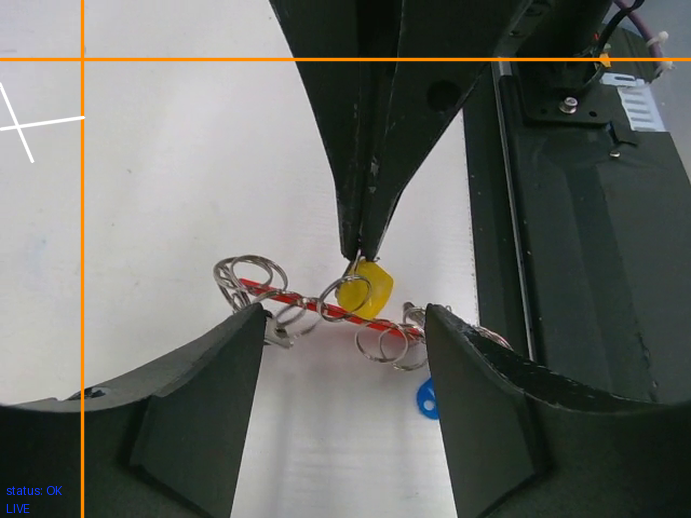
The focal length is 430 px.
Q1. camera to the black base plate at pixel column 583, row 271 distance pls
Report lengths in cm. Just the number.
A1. 28.2

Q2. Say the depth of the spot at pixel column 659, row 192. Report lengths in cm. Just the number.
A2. 31.1

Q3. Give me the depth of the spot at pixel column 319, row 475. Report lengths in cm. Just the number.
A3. 22.5

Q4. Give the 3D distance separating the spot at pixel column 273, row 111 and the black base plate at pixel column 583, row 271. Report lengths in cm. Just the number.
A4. 26.5

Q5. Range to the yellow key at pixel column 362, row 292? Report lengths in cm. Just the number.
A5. 16.5

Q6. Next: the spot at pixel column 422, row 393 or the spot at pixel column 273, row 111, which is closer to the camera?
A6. spot at pixel column 422, row 393

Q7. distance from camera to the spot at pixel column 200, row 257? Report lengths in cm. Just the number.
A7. 28.6

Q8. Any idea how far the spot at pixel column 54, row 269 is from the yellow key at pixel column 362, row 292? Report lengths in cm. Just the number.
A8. 23.3

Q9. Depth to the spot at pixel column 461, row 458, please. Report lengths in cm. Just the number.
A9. 10.5

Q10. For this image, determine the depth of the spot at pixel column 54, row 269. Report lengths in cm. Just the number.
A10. 28.1

